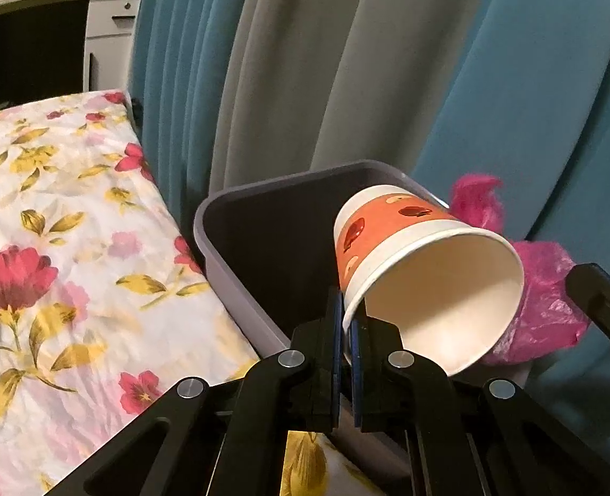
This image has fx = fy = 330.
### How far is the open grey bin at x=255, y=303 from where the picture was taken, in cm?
around 15.9 cm

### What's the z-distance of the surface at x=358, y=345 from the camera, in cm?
around 8.8 cm

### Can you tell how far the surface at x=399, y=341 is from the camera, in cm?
around 8.9 cm

